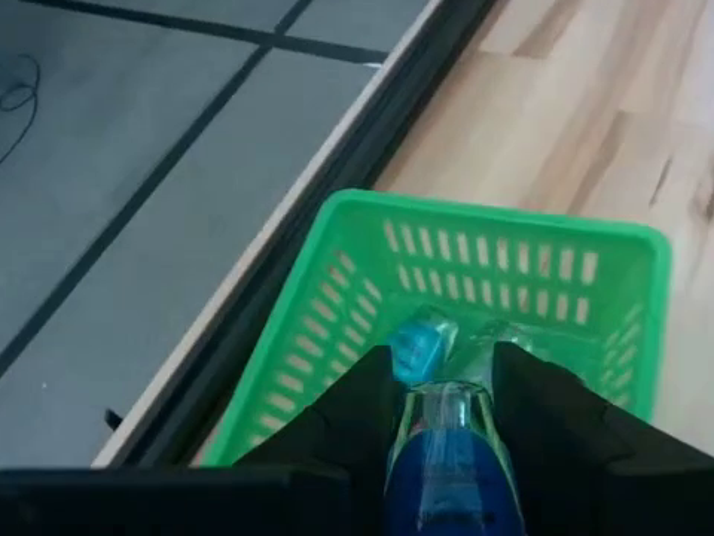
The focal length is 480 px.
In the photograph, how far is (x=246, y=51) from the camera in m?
2.067

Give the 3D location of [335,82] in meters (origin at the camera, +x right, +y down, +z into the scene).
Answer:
(-0.073, -0.661, 1.737)

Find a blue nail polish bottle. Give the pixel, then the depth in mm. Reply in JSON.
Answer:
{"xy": [442, 462], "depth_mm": 88}

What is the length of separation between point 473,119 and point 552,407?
0.214 meters

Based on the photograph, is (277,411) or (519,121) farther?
(519,121)

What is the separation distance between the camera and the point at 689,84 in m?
0.221

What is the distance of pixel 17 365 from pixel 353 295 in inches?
67.37

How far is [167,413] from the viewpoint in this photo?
0.692 ft

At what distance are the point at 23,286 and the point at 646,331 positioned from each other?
6.623ft

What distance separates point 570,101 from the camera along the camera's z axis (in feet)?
0.789

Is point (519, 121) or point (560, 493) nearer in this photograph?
point (560, 493)

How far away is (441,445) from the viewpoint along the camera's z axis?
3.54 inches

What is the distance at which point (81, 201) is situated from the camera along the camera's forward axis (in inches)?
74.90

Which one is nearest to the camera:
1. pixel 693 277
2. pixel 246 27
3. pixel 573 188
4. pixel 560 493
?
pixel 560 493

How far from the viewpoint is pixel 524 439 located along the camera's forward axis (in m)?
0.078

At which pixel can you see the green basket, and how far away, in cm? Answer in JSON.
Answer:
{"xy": [368, 261], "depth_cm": 20.0}

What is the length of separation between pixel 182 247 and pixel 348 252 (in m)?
1.477

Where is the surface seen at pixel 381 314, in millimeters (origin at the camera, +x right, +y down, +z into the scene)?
(11, 21, 212)

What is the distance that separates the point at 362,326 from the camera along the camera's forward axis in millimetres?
204
